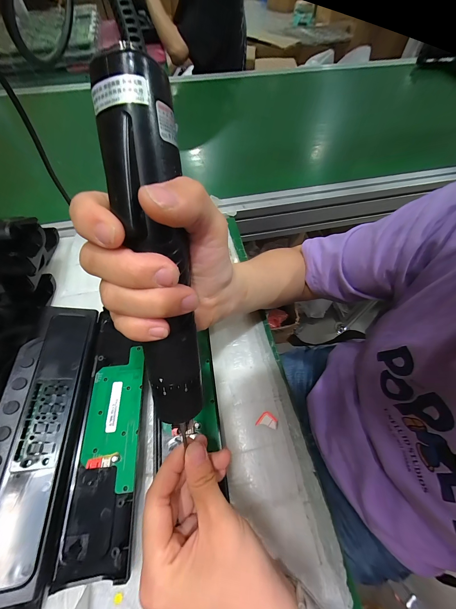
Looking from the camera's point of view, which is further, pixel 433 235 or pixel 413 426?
pixel 413 426

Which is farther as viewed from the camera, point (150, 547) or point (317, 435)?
point (317, 435)

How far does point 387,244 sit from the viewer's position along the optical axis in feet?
0.787

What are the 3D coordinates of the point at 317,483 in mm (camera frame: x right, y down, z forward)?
(86, 173, 233)

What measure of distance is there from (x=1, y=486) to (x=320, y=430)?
38.0 centimetres

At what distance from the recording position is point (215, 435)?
24.4 centimetres

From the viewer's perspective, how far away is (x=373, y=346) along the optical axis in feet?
0.933

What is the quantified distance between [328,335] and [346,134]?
815mm

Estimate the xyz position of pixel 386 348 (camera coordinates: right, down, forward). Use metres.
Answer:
(0.171, 0.048, 0.261)

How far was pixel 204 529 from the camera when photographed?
0.153 meters

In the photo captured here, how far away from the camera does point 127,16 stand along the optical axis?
11.6 centimetres

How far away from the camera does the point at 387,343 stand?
26.2 centimetres

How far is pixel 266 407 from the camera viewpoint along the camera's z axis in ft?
0.871

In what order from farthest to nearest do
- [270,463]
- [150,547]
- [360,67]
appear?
[360,67] → [270,463] → [150,547]

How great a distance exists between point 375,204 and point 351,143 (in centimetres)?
64.8

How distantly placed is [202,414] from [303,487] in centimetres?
11.7

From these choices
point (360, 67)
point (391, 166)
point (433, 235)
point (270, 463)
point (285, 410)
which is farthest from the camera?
point (391, 166)

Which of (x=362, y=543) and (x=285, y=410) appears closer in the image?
(x=285, y=410)

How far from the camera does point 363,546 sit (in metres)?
0.335

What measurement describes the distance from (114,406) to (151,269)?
0.201 meters

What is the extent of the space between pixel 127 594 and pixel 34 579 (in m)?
0.071

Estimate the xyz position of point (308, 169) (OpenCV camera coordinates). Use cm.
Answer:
(34.2, -56.9, 102.3)

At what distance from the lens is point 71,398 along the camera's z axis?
0.803ft
